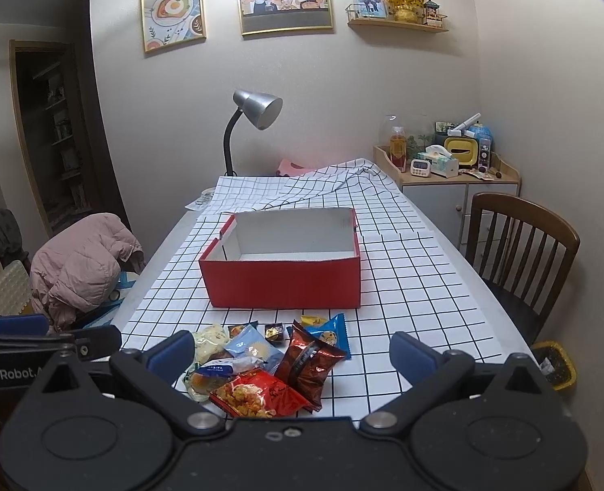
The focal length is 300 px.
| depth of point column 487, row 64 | 1047 millimeters |
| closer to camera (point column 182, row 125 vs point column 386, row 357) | point column 386, row 357 |
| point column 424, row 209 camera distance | 1082 millimeters |
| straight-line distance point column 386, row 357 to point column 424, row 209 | 809 millimeters |
